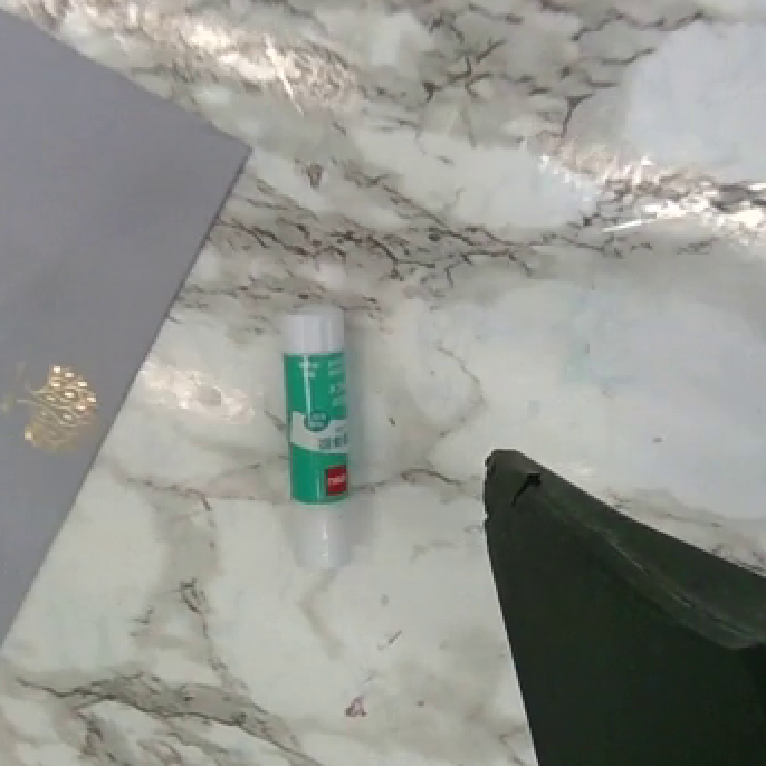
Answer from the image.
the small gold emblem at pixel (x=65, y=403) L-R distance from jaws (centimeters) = left 6
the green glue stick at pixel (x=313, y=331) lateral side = right
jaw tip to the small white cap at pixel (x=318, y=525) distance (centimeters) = 15
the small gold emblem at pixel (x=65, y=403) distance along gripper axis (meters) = 0.10
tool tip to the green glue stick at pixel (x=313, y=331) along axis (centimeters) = 10
